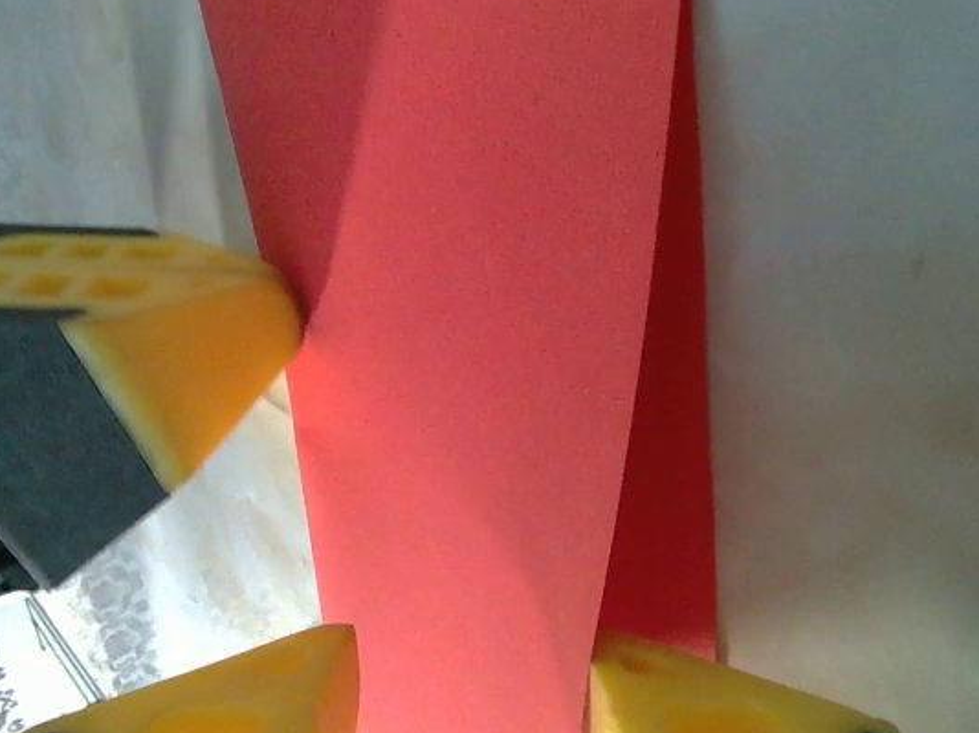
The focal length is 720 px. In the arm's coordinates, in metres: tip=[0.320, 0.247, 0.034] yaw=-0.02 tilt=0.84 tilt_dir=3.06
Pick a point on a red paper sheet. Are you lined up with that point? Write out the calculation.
Red paper sheet: at (448, 110)
Spot straight below the gripper: (570, 589)
Gap right in the image ≈ -0.026 m
Gap up in the image ≈ 0.065 m
Image right, in the arm's axes = (cos(yaw), sin(yaw)) = (cos(-0.02), sin(-0.02)) = (1.000, -0.020)
Image up, in the arm's axes = (-sin(yaw), cos(yaw)) = (0.020, 1.000)
Move = gap right * image right + gap up * image up = -0.026 * (1.000, -0.020) + 0.065 * (0.020, 1.000) = (-0.025, 0.066) m
Goal = tip + move = (0.320, 0.247) + (-0.025, 0.066) = (0.295, 0.313) m
Distance to move = sqrt((-0.025)^2 + 0.066^2) = 0.071 m
Lined up (within 0.02 m)? 0.071 >= 0.02, so no
